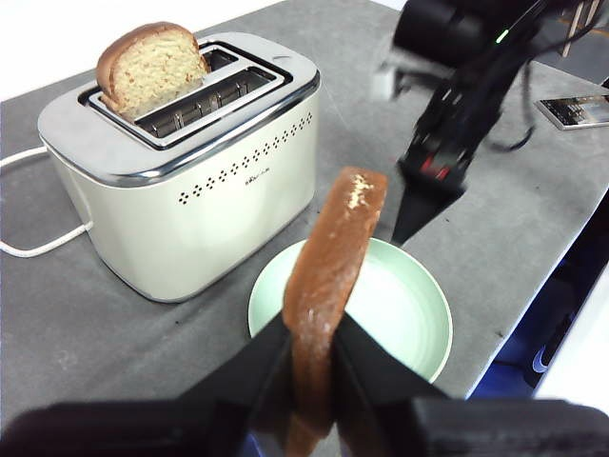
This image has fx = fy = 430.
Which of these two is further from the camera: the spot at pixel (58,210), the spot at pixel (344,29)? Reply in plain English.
The spot at pixel (344,29) is the farther one.
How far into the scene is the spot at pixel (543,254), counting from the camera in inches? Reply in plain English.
20.5 inches or so.
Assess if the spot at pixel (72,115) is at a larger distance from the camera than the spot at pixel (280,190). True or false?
False
